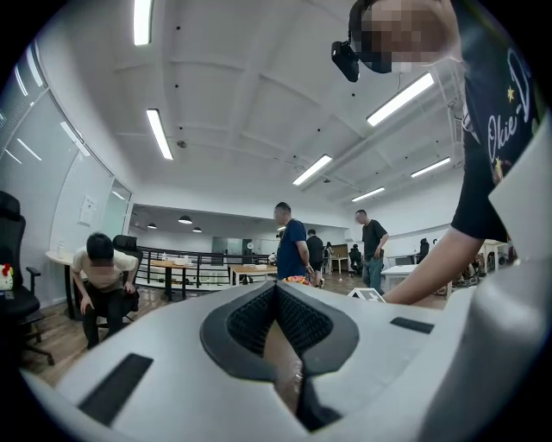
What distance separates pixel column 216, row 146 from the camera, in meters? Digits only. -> 2.231
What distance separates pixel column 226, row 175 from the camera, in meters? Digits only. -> 3.681
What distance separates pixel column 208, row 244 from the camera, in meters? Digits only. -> 5.666
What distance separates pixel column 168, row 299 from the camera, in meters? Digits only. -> 1.885
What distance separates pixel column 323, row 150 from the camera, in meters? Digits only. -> 3.023
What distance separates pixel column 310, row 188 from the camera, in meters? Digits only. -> 4.433
